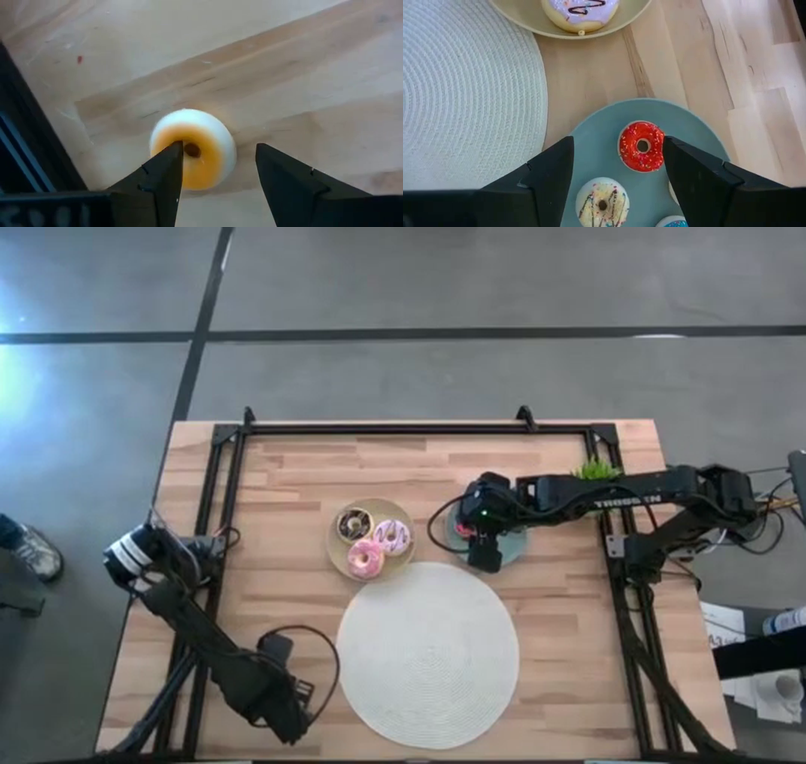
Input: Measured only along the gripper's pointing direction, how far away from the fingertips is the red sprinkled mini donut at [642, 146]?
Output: Roughly 7.5 cm.
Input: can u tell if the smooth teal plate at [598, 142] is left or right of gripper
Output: Left.
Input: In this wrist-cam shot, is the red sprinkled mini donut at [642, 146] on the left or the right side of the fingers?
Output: Right.
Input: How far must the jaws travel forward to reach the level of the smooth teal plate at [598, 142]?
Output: Roughly 8.3 cm.
